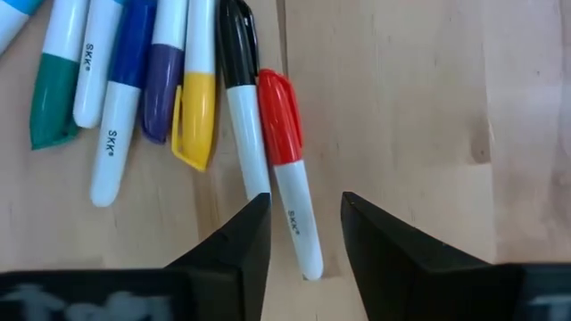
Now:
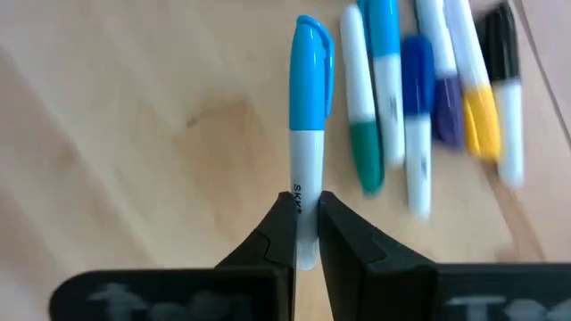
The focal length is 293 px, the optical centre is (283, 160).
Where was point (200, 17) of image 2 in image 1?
out of view
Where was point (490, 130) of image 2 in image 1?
[192, 129]
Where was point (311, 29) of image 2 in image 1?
out of view
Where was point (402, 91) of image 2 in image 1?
[113, 46]
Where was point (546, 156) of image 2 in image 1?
hidden
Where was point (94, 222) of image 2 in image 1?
out of view
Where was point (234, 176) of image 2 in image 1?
out of view
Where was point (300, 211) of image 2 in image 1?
on the gripper
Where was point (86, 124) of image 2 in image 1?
out of view
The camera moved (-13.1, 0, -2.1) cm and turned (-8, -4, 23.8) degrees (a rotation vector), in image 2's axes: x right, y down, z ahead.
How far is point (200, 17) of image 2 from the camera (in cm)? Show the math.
Match in image 1: out of view, so can't triangulate
Depth: about 13.5 cm
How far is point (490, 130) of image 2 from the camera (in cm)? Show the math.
Match in image 1: (192, 129)
Lens distortion: small
With the camera's turn undone = (192, 129) rotated by (8, 4, -23.8) degrees = (199, 124)
Disparity in x = 199 - 490 = -291 px
Pixels from centre = 199 - 283 = -84 px
Depth = (focal length * move right - pixels from centre * move ahead) / disparity = (293 * (-13.1) - (-84) * (-2.1)) / (-291) = (-3838.3 - 176.4) / (-291) = -4014.7 / (-291) = 13.8 cm
